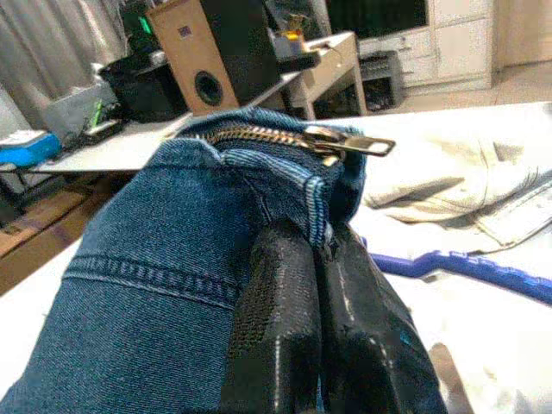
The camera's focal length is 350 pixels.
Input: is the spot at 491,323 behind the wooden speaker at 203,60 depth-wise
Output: Nope.
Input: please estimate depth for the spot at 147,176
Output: That's 111 millimeters.
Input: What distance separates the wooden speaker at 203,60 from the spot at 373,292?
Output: ~992 millimeters
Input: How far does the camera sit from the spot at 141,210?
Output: I'd estimate 108 millimeters.
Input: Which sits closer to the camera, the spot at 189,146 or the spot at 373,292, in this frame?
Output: The spot at 373,292, by the look of it.
